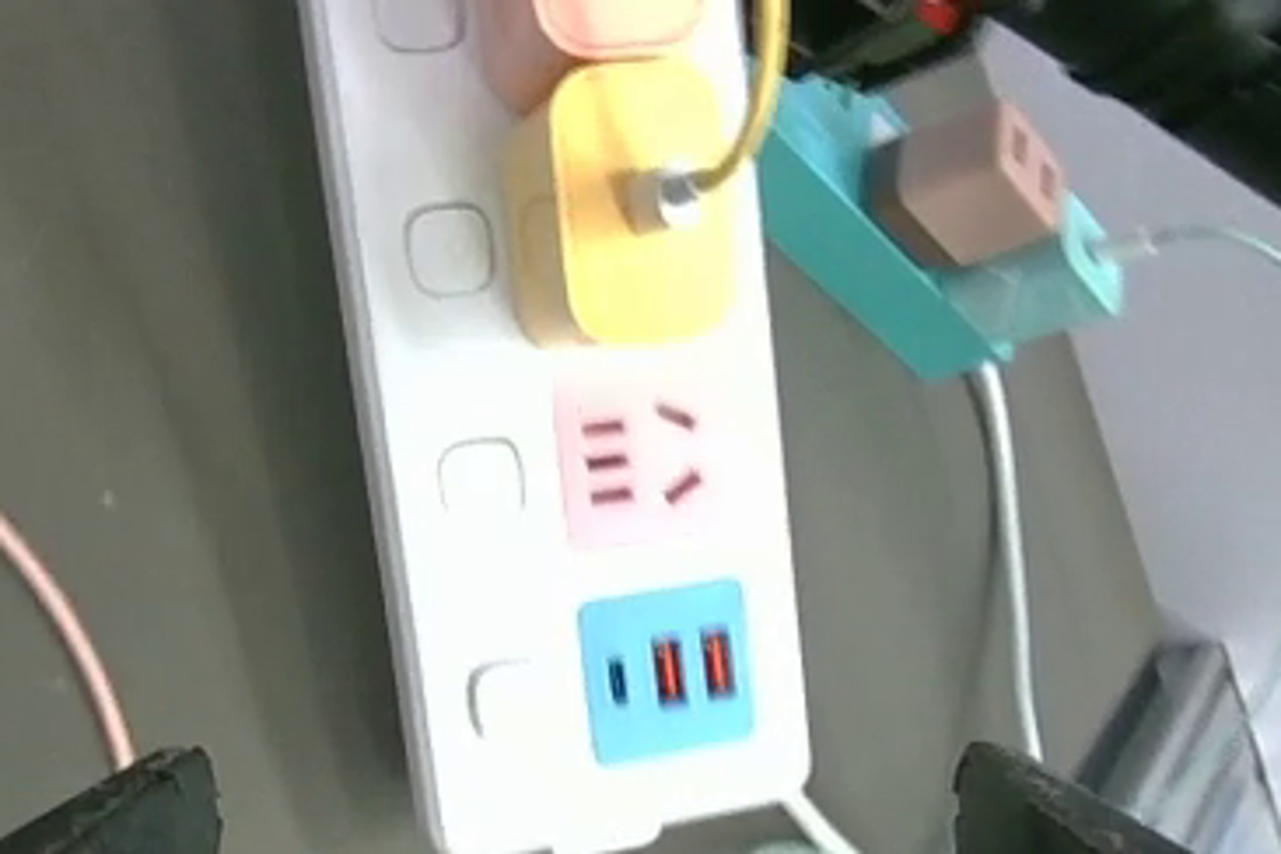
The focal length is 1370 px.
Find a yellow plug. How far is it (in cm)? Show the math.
Pixel: (603, 271)
Opposite edges: (607, 66), (632, 345)
Apparent size = √((632 − 607)² + (345 − 66)²) = 280 px
Actual size ≈ 4.3 cm
Depth = focal length × actual size ÷ apparent size = 1370 × 4.3 ÷ 280 = 21.0 cm
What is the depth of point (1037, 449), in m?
0.559
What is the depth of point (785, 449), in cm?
42.1
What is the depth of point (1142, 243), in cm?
61.0
